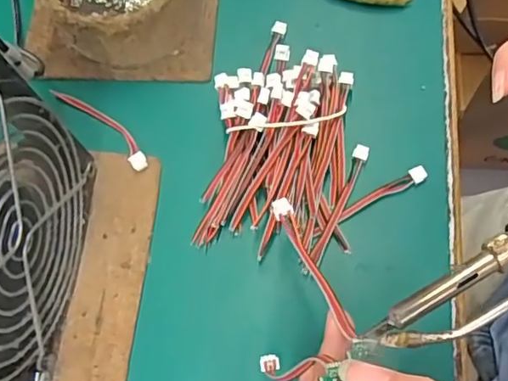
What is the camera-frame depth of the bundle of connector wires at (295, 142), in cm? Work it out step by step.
Edge pixels: (192, 241), (352, 93)
Physical size across the view ≈ 11.5 cm
Size in the image = √((352 - 192)² + (241 - 93)²) = 218 px
Focal length ≈ 550 px
Depth = focal length × physical size / size in the image = 550 × 11.5 / 218 = 29.0 cm
